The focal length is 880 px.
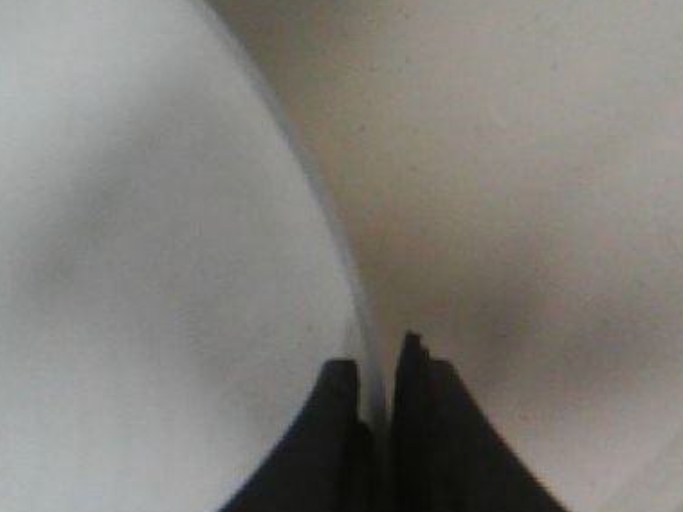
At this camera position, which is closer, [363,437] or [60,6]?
[363,437]

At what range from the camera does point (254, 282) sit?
0.152 m

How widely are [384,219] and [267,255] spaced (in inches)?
0.92

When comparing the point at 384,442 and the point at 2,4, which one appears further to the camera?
the point at 2,4

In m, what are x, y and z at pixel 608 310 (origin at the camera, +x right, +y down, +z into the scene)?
(0.049, 0.010, 0.160)

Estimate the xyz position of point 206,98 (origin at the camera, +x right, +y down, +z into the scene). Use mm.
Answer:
(-23, -27, 151)

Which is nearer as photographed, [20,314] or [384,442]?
[384,442]

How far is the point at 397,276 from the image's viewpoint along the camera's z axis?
162 millimetres

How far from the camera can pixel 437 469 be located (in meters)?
0.091

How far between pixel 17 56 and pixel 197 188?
4.0cm

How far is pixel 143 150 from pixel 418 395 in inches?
2.88

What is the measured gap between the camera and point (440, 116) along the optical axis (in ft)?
0.513

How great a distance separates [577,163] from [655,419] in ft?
0.164

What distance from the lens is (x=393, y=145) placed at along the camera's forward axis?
0.158 m

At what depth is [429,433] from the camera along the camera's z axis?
0.324ft

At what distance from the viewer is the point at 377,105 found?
0.157 m

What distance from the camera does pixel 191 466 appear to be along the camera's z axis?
15.9 centimetres

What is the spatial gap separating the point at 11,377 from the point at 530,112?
10.6 cm

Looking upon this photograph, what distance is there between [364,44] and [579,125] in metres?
0.041

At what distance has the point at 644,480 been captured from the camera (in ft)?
0.540

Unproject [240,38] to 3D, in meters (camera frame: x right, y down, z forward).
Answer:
(-0.018, -0.039, 0.157)
